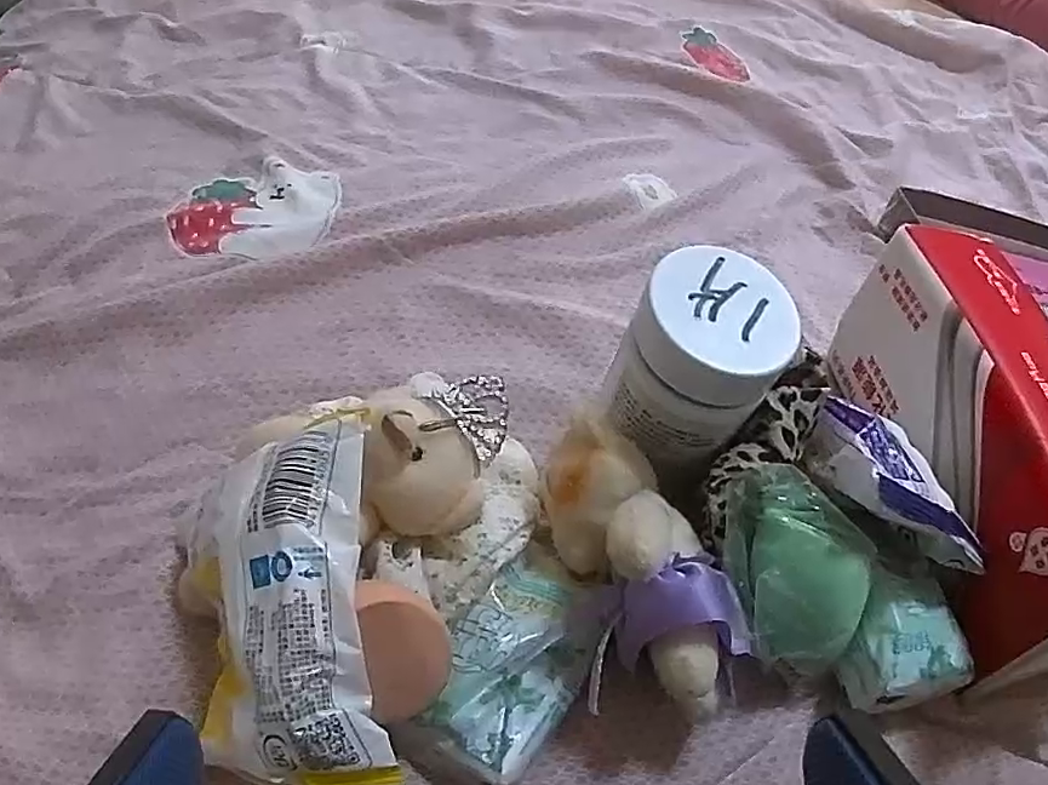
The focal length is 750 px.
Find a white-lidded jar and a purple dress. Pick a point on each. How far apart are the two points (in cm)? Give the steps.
White-lidded jar: pixel (700, 367), depth ≈ 20.0 cm
Purple dress: pixel (670, 609), depth ≈ 19.7 cm
Difference across the image ≈ 6.7 cm
Depth difference = 20.0 − 19.7 = 0.3 cm
Straight-line distance = √(difference across the image² + depth difference²) = √(6.7² + 0.3²) = 6.7 cm
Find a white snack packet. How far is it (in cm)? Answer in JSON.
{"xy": [288, 609], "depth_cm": 17.9}
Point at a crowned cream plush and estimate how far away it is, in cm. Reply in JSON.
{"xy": [428, 464], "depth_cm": 22.1}
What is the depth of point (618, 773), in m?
0.22
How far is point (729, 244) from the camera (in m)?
0.38
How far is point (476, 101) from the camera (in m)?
0.43
